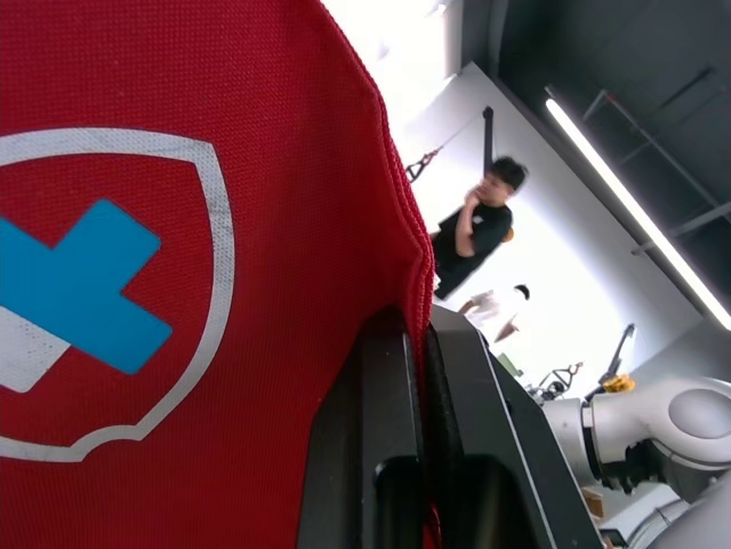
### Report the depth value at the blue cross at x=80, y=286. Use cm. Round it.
10cm

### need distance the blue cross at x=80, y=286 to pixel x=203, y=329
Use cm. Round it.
3cm

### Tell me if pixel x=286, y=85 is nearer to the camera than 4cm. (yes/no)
no

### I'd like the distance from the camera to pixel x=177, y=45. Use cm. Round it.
8cm

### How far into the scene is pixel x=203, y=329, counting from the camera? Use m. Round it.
0.11m

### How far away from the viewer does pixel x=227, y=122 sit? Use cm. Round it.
9cm

